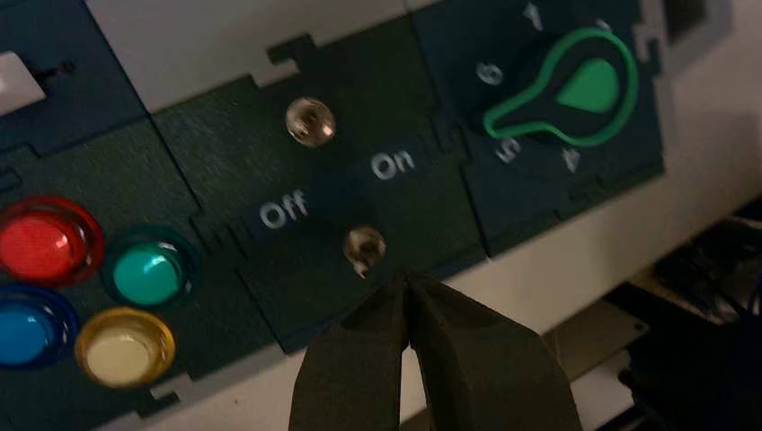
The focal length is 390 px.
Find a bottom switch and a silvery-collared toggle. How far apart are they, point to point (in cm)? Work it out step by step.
Bottom switch: at (364, 247), depth ≈ 16.2 cm
Silvery-collared toggle: at (310, 119), depth ≈ 14.6 cm
Offset across the image ≈ 5.3 cm
Depth offset = 16.2 − 14.6 = 1.6 cm
Total distance = √(offset across the image² + depth offset²) = √(5.3² + 1.6²) = 5.5 cm
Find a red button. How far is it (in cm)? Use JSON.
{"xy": [41, 247], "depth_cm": 12.8}
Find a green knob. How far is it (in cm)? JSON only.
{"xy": [576, 89], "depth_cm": 14.6}
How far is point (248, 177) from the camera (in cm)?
14.6
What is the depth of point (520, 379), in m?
0.071
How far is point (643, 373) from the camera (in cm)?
32.8
